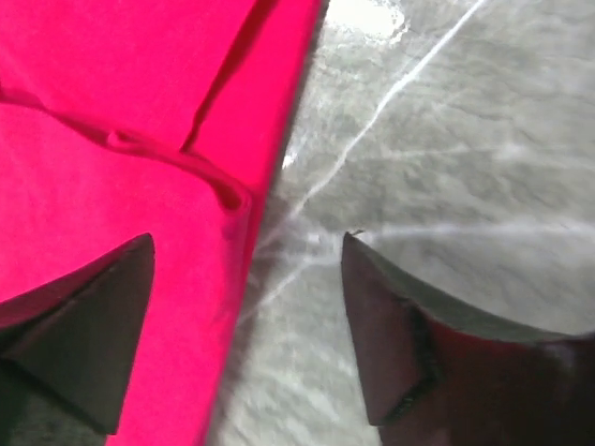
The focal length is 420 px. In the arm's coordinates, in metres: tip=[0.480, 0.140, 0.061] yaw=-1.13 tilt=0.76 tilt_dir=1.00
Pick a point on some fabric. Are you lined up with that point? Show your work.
Fabric: at (103, 92)
Going straight down, the gripper lands at: (291, 214)
Error right in the picture ≈ -0.093 m
Error up in the picture ≈ 0.051 m
Picture right, in the arm's axes = (cos(yaw), sin(yaw)) = (cos(-1.13), sin(-1.13)) = (0.427, -0.904)
Picture up, in the arm's axes = (-sin(yaw), cos(yaw)) = (0.904, 0.427)
Move = error right × picture right + error up × picture up = -0.093 × (0.427, -0.904) + 0.051 × (0.904, 0.427) = (0.006, 0.106) m
Target = tip + move = (0.480, 0.140) + (0.006, 0.106) = (0.486, 0.246) m
Distance to move = √(0.006² + 0.106²) = 0.106 m
Lined up (within 0.02 m)? 0.106 ≥ 0.02, so no
